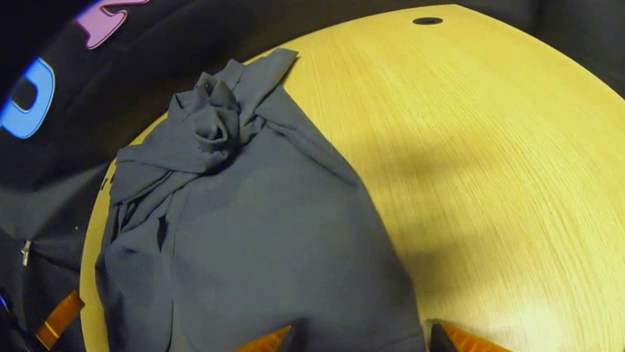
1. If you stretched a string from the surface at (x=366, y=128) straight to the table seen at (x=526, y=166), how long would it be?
About 14.8cm
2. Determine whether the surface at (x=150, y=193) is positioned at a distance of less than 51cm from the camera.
Yes
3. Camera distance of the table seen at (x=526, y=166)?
About 14.6cm
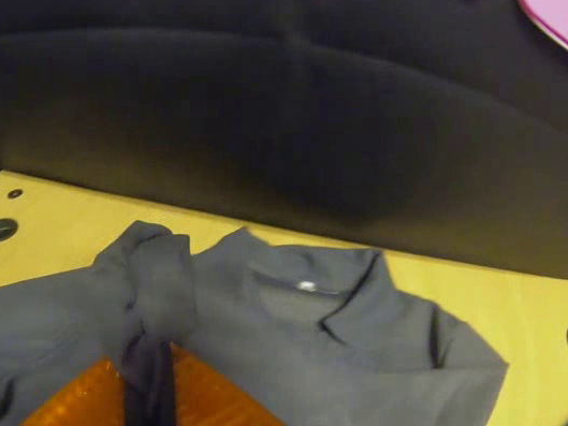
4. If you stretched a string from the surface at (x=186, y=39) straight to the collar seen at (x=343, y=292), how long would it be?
About 30.3cm
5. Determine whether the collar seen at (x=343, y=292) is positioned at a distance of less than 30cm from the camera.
No
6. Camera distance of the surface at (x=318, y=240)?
About 42.2cm
